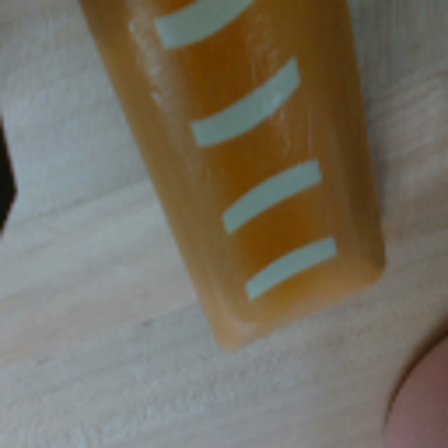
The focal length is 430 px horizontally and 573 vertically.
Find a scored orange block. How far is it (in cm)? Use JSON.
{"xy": [246, 117], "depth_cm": 9.0}
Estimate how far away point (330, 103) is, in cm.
9.5
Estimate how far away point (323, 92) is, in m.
0.093
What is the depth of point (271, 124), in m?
0.091
